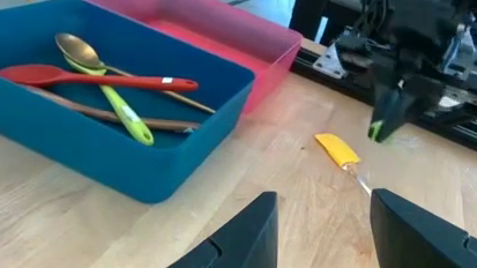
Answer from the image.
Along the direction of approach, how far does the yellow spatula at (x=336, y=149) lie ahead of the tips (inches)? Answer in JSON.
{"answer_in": 12.6}

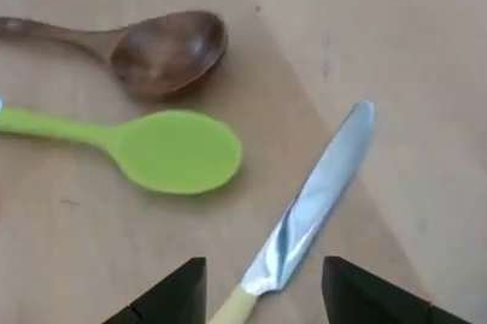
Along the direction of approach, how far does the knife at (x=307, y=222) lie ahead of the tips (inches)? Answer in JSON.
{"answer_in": 2.2}

